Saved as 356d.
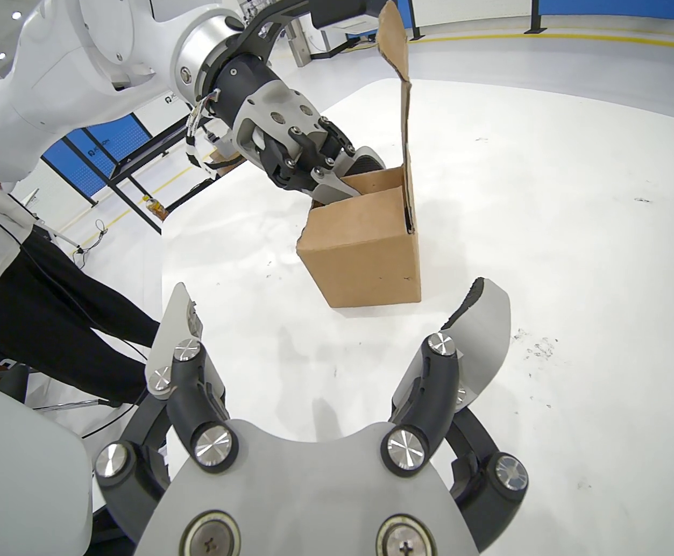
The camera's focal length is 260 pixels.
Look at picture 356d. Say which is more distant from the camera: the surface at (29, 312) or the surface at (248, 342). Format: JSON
{"answer": "surface at (29, 312)"}
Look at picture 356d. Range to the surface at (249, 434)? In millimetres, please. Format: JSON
{"answer_mm": 59}
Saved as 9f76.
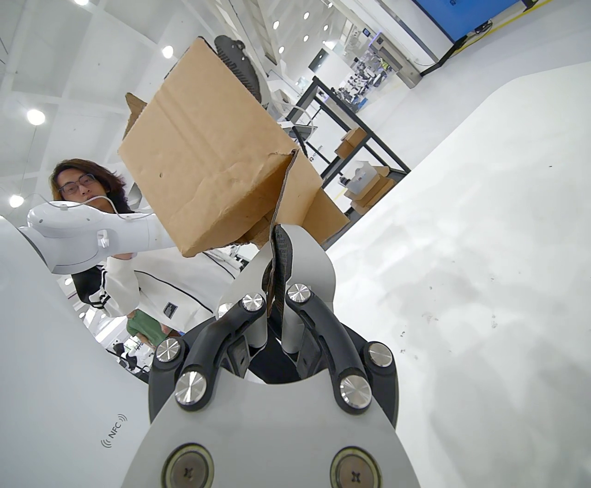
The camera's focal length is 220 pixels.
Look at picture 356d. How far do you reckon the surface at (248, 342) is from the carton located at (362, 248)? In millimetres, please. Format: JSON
{"answer_mm": 157}
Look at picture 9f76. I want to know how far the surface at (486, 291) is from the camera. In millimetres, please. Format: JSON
{"answer_mm": 204}
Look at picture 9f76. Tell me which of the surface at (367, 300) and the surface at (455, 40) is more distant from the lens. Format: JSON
{"answer": "surface at (455, 40)"}
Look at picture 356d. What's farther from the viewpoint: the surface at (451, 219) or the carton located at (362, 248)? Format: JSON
{"answer": "surface at (451, 219)"}
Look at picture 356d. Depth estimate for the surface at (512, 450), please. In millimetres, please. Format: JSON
{"answer_mm": 145}
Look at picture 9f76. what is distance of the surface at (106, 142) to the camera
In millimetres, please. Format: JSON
{"answer_mm": 3982}
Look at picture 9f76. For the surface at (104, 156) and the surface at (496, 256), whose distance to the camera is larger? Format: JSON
{"answer": "surface at (104, 156)"}
